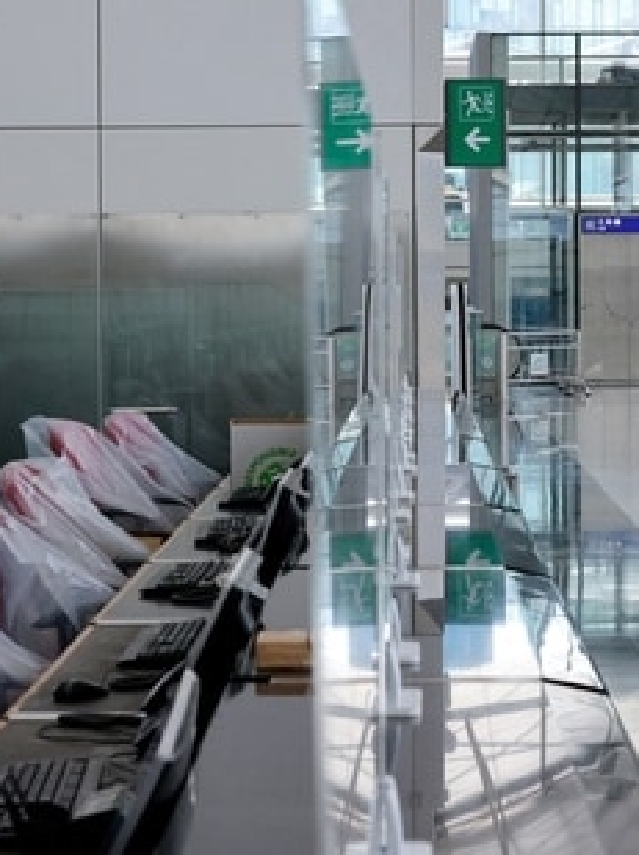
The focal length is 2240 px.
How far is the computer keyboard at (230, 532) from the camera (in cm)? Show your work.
Edges: (197, 535), (254, 535)
Physical size ~ 18.1 cm
Size in pixels = 254 - 197 = 57 px
Depth = focal length * physical size / size in pixels = 2240 * 18.1 / 57 = 711.3 cm
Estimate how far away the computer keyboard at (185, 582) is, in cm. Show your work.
Edges: (140, 589), (218, 591)
Physical size ~ 20.8 cm
Size in pixels = sqrt((218 - 140)**2 + (591 - 589)**2) = 78 px
Depth = focal length * physical size / size in pixels = 2240 * 20.8 / 78 = 597.3 cm
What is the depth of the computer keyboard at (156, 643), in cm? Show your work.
Edges: (118, 666), (206, 619)
Physical size ~ 21.1 cm
Size in pixels = sqrt((206 - 118)**2 + (666 - 619)**2) = 100 px
Depth = focal length * physical size / size in pixels = 2240 * 21.1 / 100 = 472.6 cm
